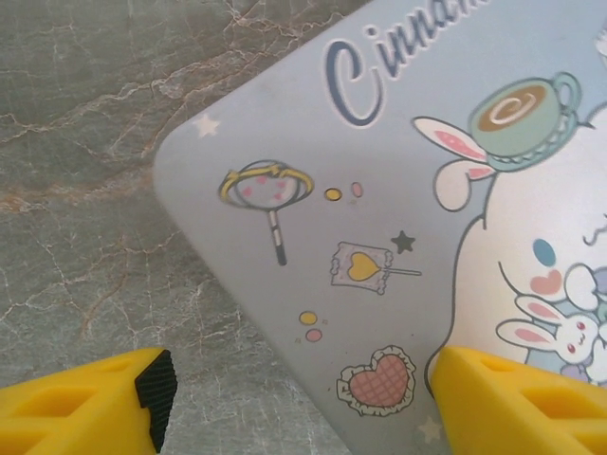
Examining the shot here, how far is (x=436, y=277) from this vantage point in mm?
92

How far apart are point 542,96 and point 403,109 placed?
0.126 feet

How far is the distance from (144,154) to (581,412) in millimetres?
164

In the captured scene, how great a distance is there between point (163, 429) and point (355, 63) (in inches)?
4.01

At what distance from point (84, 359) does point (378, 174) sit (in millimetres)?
137

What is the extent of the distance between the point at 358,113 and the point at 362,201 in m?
0.022

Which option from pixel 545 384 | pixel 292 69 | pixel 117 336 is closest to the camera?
pixel 545 384

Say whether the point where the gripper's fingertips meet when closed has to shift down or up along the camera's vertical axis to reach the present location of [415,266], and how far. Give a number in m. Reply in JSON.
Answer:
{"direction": "up", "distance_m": 0.025}

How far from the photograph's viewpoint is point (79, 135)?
15.8 cm

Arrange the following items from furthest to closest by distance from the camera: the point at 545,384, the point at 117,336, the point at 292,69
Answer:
the point at 117,336
the point at 292,69
the point at 545,384

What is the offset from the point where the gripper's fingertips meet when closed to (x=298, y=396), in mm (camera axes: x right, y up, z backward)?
(-1, -37, -64)

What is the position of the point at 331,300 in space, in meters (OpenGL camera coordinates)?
(0.008, -0.017, -0.088)

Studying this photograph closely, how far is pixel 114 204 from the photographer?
0.514 feet

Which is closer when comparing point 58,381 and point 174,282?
point 58,381

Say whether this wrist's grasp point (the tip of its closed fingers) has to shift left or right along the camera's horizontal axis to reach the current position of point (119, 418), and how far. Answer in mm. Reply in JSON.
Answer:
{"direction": "left", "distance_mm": 35}

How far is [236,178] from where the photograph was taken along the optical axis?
0.286ft

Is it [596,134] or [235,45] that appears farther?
[235,45]

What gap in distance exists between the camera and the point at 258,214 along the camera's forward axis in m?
0.088

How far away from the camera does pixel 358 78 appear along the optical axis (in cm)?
9.3

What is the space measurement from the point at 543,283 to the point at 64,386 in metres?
0.112

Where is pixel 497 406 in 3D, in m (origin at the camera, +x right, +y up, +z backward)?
(0.036, -0.032, -0.067)

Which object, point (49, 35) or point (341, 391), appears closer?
point (341, 391)

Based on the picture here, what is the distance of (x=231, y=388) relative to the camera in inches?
6.10

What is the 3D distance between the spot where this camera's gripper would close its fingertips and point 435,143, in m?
0.065

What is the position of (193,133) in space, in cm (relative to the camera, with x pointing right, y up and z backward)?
(-2.5, 2.2, -8.7)

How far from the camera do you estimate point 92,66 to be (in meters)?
0.162

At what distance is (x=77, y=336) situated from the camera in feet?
0.489
